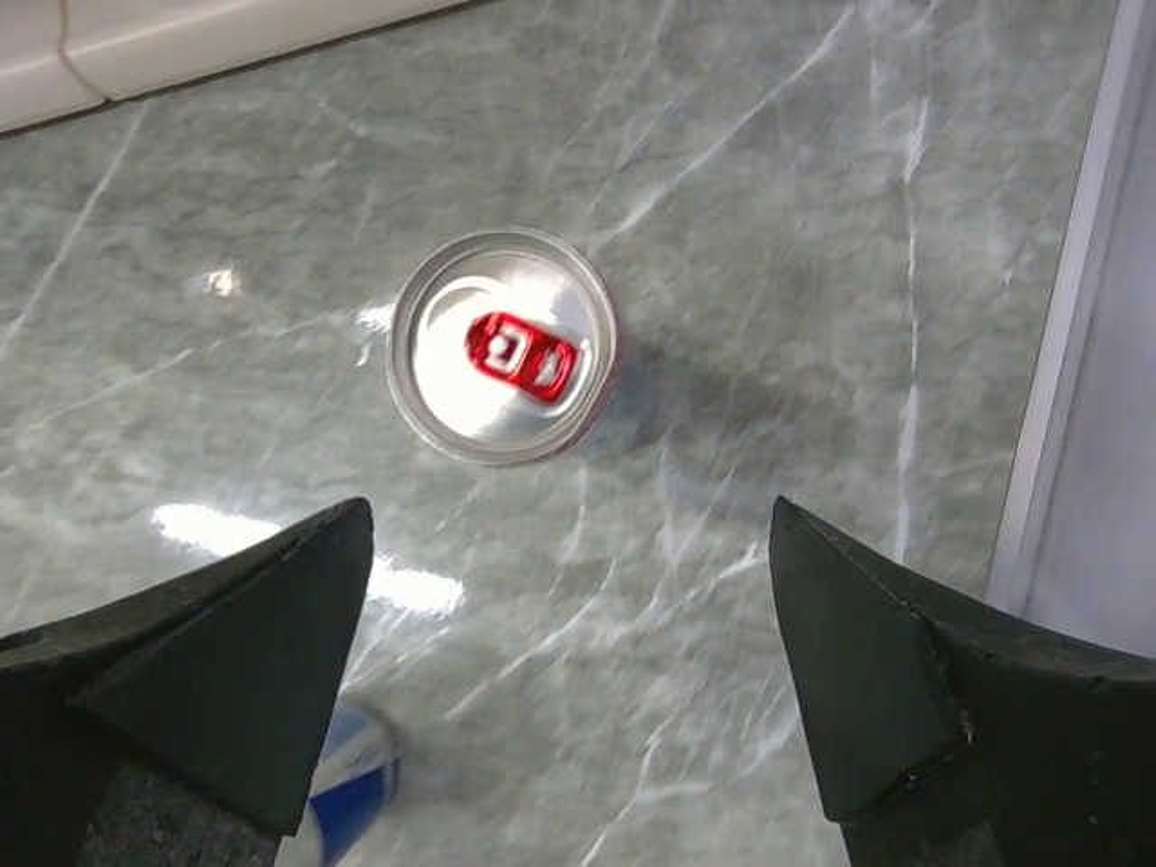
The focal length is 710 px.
the can at pixel (508, 344) how wide
(in mm) A rough figure will do.
=> About 52 millimeters
Estimate how far from the lens the can at pixel (508, 344) is. (in mm) A rough figure will do.
=> About 153 millimeters
